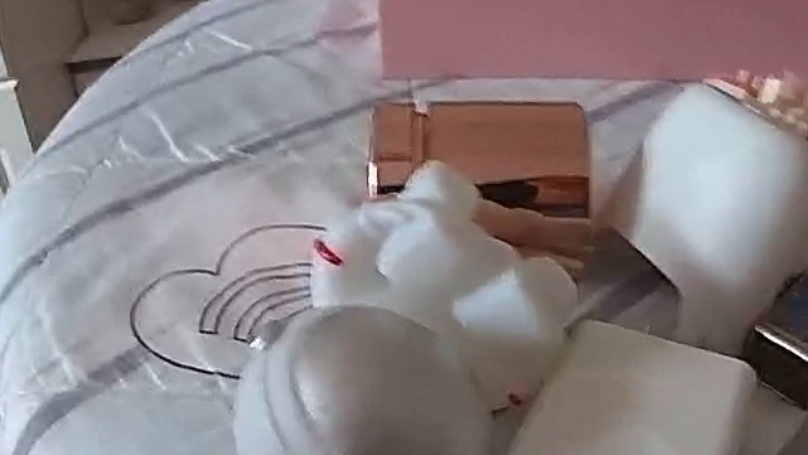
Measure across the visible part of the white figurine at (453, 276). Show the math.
Real span ≈ 4.7 cm
Edges: (347, 216), (564, 339)
Apparent span = √((564 − 347)² + (339 − 216)²) = 249 px
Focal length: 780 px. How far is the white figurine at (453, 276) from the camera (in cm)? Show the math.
Distance from the camera = focal length × real span / apparent span = 780 × 4.7 / 249 = 14.7 cm
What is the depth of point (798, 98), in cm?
18.5
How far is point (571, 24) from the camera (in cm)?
28.1
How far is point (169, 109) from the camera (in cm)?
27.2
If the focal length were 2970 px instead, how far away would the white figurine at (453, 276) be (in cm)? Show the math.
Distance from the camera = focal length × real span / apparent span = 2970 × 4.7 / 249 = 56.1 cm
